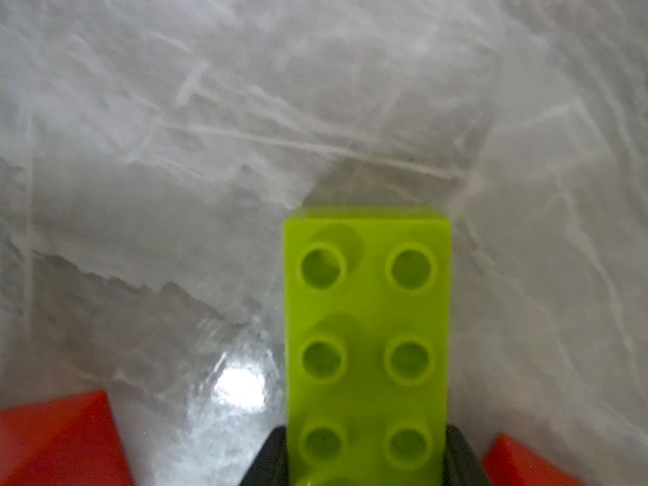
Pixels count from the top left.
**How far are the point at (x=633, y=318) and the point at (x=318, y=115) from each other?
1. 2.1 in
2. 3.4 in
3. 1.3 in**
2. 3.4 in

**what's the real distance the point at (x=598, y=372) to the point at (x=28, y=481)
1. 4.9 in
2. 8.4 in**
1. 4.9 in

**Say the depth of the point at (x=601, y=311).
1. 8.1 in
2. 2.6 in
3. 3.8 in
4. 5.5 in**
3. 3.8 in

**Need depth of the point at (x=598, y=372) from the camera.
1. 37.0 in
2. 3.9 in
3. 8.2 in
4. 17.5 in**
2. 3.9 in

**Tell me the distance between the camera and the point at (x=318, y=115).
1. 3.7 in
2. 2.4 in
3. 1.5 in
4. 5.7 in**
1. 3.7 in

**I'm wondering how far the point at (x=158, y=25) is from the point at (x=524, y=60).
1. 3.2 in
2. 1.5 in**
1. 3.2 in

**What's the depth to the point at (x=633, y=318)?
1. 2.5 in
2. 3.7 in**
2. 3.7 in

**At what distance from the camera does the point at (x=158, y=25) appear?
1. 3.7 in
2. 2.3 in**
1. 3.7 in

